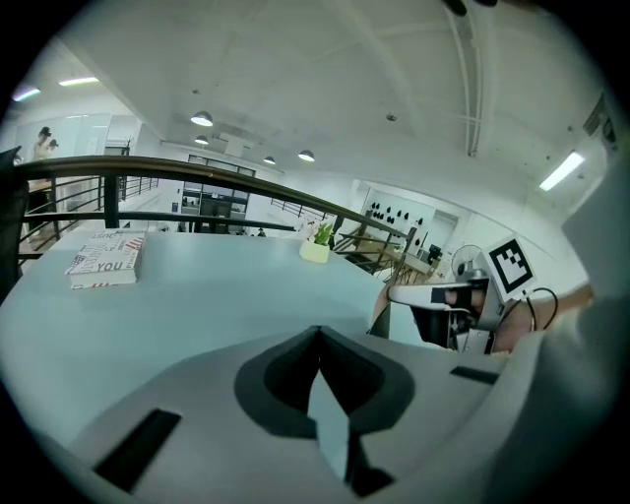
the spot at [423, 178] camera distance: 2.87 m
the spot at [294, 137] depth (from camera): 4.48 m
Euclidean the spot at [415, 187]–the spot at [423, 178]: 0.29 m
